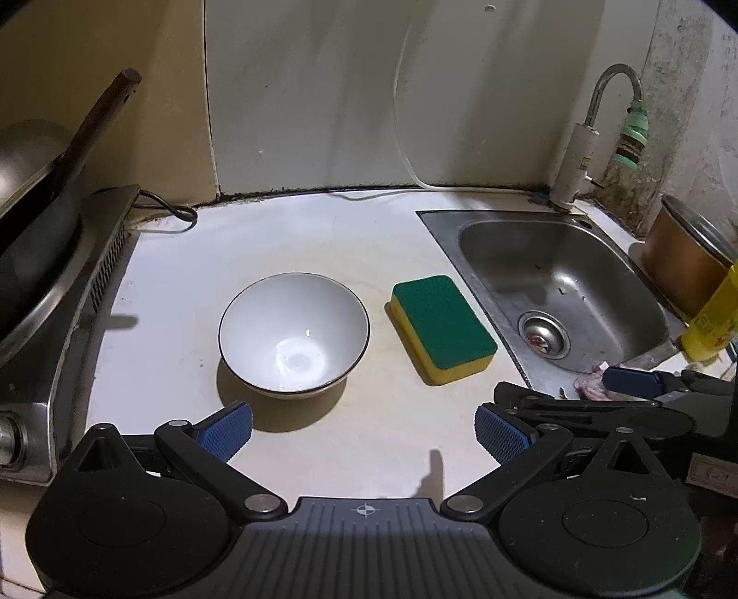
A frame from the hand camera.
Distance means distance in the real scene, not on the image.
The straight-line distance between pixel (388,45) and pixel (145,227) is 44.4 centimetres.
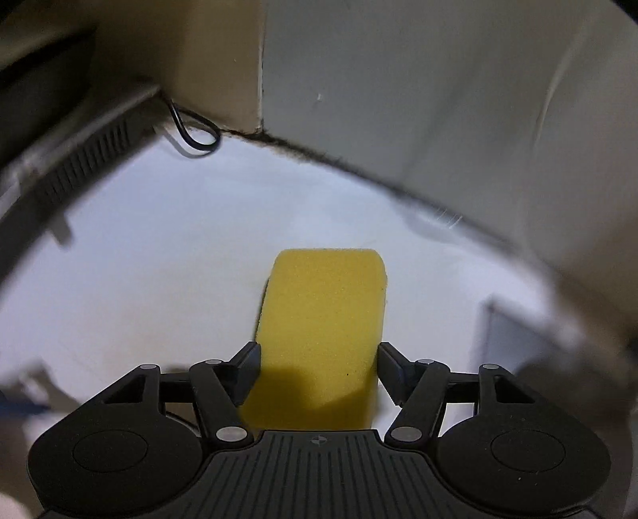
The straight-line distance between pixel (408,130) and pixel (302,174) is 11.3 centimetres.
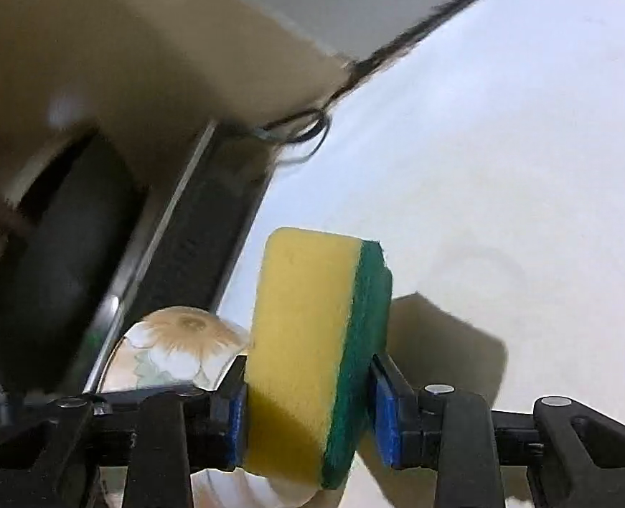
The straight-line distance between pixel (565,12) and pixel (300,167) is 27.1 centimetres.
